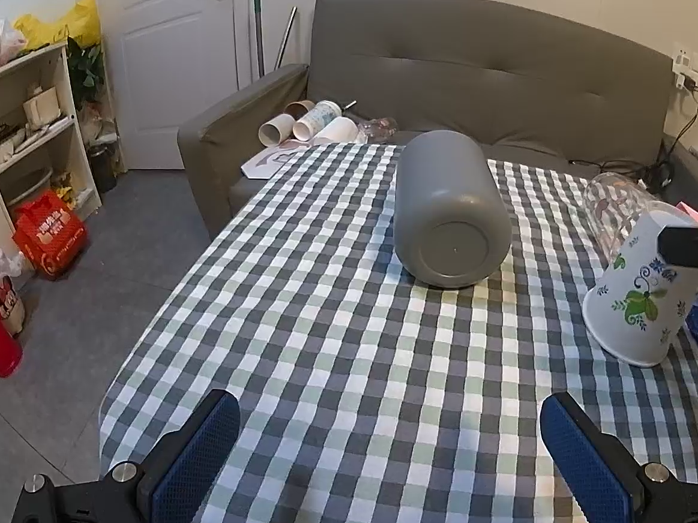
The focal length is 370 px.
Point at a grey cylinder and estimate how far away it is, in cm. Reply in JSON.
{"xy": [451, 221], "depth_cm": 19.2}
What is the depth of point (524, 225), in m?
0.287
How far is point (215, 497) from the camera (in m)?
0.122
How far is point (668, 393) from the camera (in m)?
0.169
